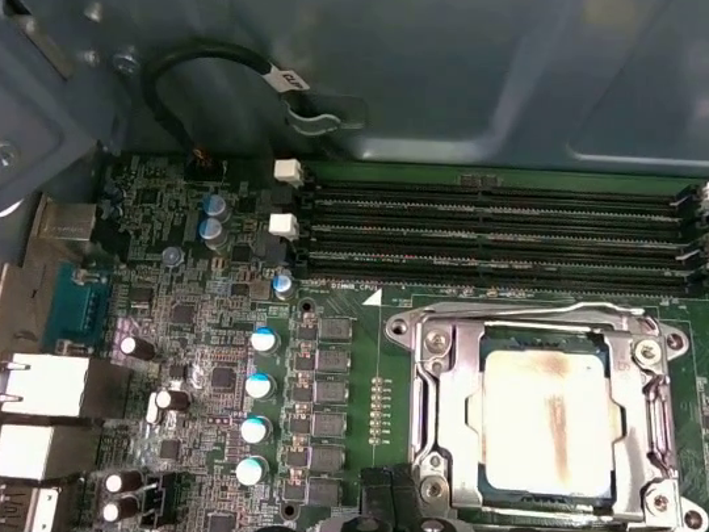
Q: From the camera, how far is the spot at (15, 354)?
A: approximately 14.9 cm
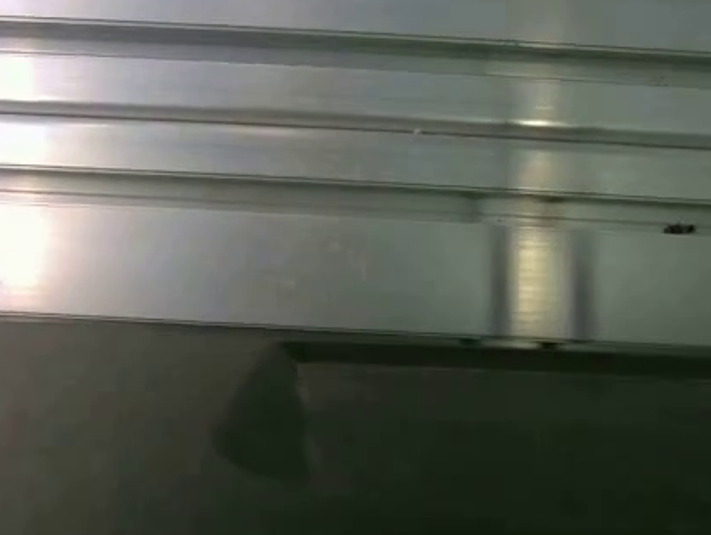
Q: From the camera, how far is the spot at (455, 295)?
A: approximately 20.5 cm
